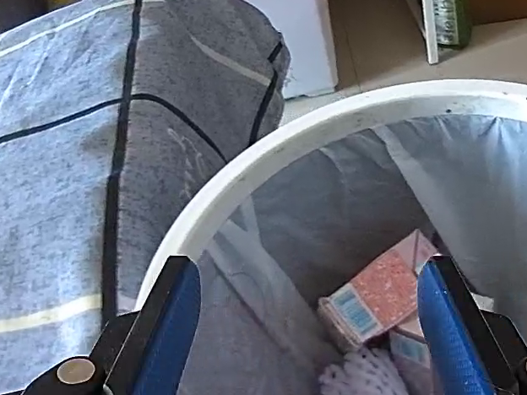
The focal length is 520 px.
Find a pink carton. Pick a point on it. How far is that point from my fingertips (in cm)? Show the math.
Where the fingertips would meet: pixel (309, 284), depth: about 12.9 cm
Pink carton: pixel (385, 291), depth: about 26.4 cm
Ahead = object depth - fingertip depth = 26.4 - 12.9 = 13.5 cm
Right of the fingertips: about 4.1 cm
Down from the fingertips: about 4.2 cm
Distance = sqrt(ahead^2 + right^2 + down^2) = sqrt(13.5^2 + 4.1^2 + 4.2^2) = 14.7 cm
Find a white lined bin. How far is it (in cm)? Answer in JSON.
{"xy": [478, 93], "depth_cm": 24.8}
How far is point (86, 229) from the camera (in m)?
0.23
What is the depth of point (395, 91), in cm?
26.1
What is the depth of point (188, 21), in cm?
43.7
